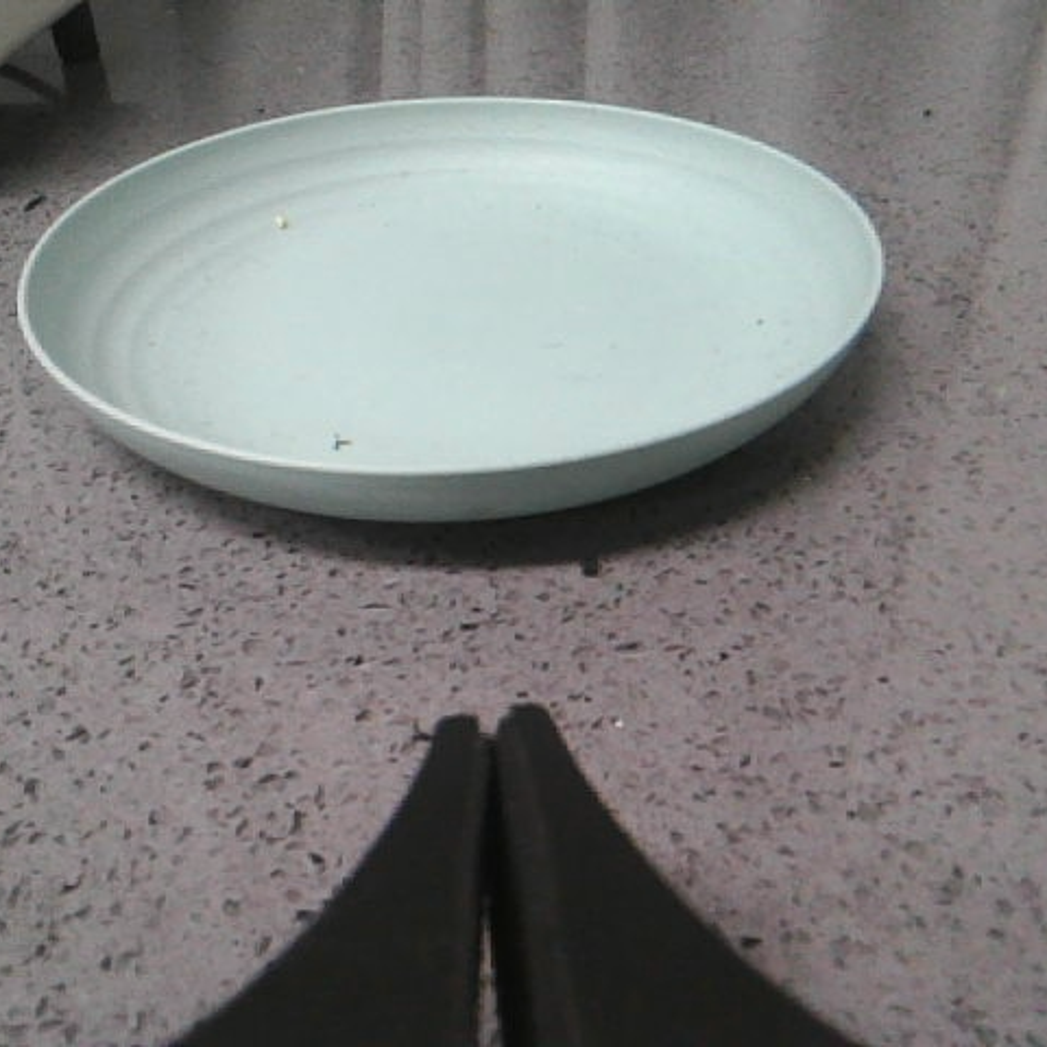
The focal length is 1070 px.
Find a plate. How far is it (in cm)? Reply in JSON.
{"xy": [437, 306], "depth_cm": 28.1}
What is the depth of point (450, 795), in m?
0.09
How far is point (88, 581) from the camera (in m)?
0.20
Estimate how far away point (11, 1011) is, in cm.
13.8
